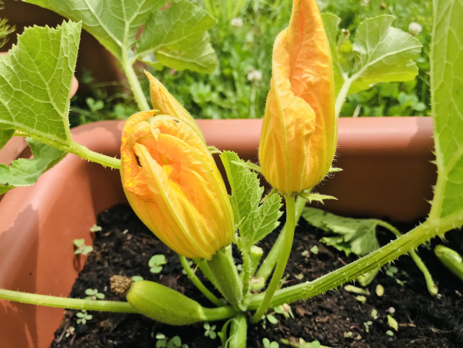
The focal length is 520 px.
> Give me a length estimate for the zucchini flower seen at (176,184). Use cm. Answer in JSON.
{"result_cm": 10.0}
> Do you know how wide the young zucchini fruit seen at (172,305) is, in cm? Answer in JSON.
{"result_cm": 2.5}
> Could you tell me the width of the vine stem seen at (281,259), in cm? Answer in JSON.
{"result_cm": 0.7}
> depth of the vine stem seen at (281,259)
Use cm. Answer in JSON.
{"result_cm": 35.9}
> Not the length, the width: how wide is the zucchini flower seen at (176,184), in cm? Answer in JSON.
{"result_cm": 5.8}
